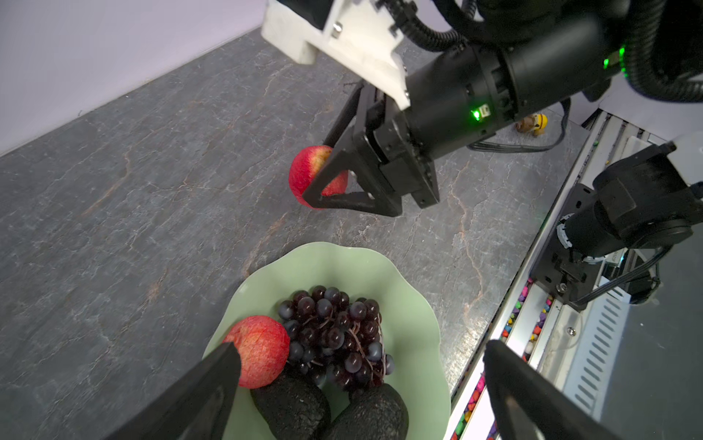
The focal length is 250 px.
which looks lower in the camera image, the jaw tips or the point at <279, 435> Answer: the point at <279, 435>
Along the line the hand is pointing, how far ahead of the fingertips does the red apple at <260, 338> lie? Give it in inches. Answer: 3.3
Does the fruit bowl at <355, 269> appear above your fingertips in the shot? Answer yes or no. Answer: yes
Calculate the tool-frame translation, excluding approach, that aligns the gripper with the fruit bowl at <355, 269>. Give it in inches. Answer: right by 0.2 / down by 3.5
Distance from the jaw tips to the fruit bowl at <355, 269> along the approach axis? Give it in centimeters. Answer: 16.7
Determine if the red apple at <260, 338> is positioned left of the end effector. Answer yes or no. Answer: yes
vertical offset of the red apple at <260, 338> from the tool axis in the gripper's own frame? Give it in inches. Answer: down by 3.7
